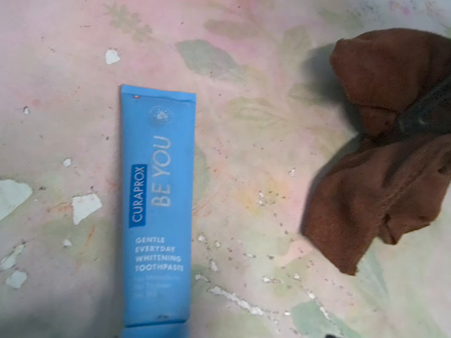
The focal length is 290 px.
If I nudge the gripper to the left, will it move toward the brown cloth at (380, 195)?
Options: Yes | No
=> No
which direction should the gripper slide sideways so it gets farther from the blue toothpaste tube?
Options: left | right
=> right
Compared with the blue toothpaste tube, is the brown cloth at (380, 195) down or up in the picture?
Options: down | up
=> down
